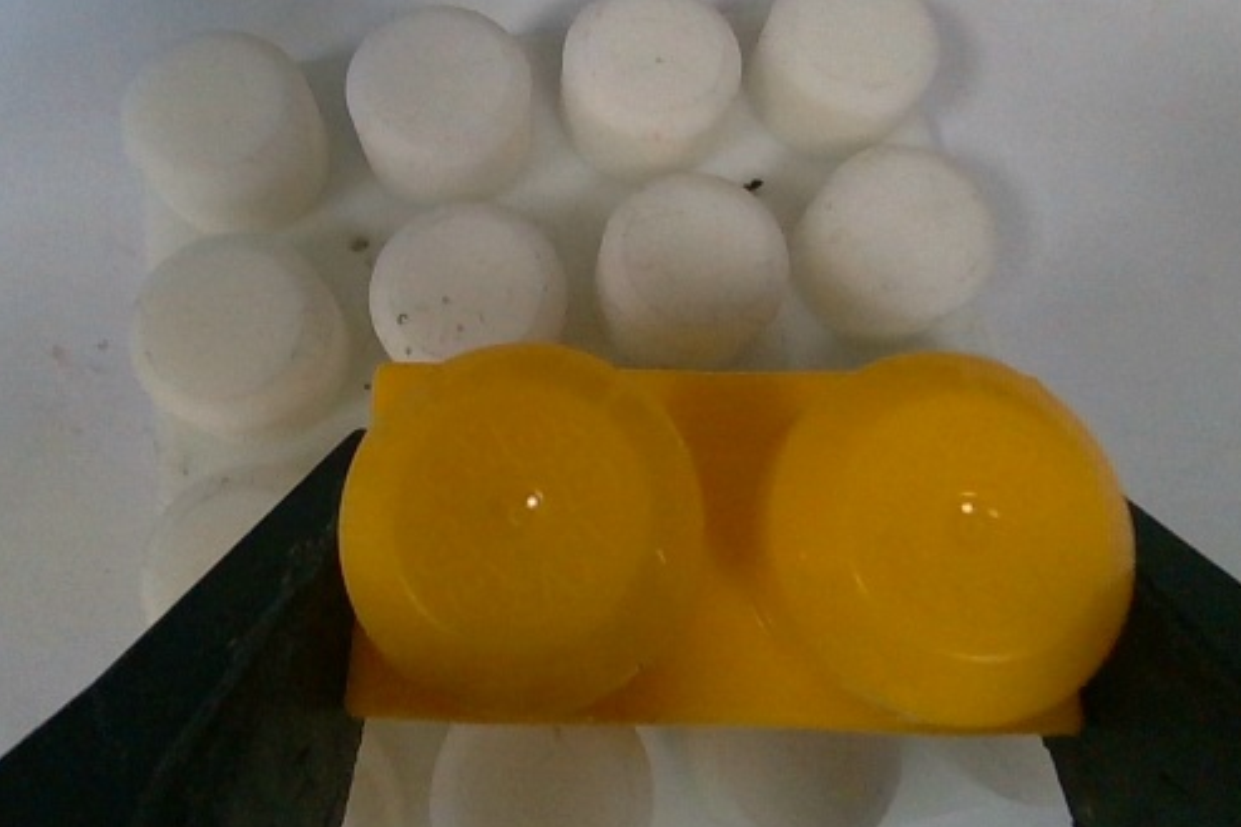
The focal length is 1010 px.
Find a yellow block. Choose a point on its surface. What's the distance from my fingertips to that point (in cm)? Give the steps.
Where the fingertips would meet: at (693, 470), depth ≈ 10.2 cm
Yellow block: at (888, 544), depth ≈ 6.9 cm
Ahead = object depth - fingertip depth = 6.9 - 10.2 = -3.3 cm
Right of the fingertips ≈ 1.0 cm
Down from the fingertips ≈ -0.1 cm
Distance = sqrt(ahead^2 + right^2 + down^2) = sqrt((-3.3)^2 + 1.0^2 + (-0.1)^2) = 3.4 cm
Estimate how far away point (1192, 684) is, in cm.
7.2
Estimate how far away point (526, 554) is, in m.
0.069
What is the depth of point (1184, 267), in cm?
17.1
